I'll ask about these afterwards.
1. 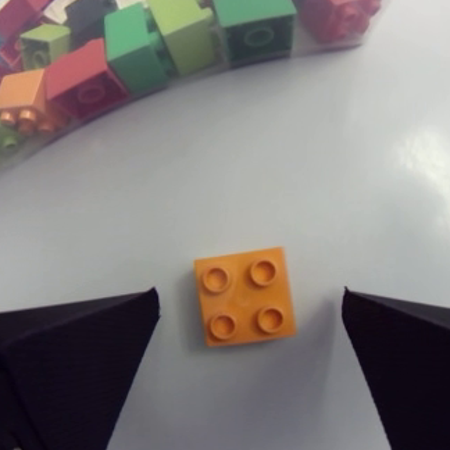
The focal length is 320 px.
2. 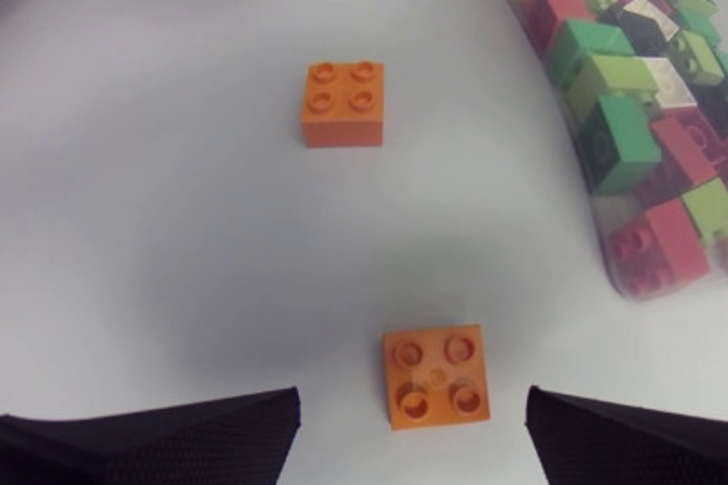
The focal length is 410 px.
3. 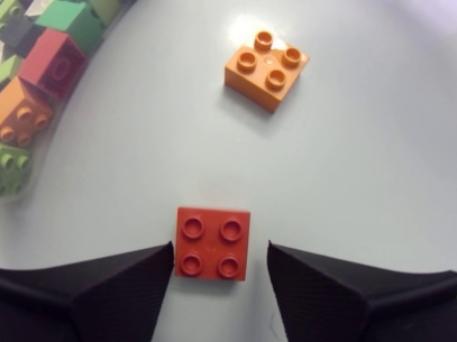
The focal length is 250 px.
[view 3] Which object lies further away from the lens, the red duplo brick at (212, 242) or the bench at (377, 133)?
the bench

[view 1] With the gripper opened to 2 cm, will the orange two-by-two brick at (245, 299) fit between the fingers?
no

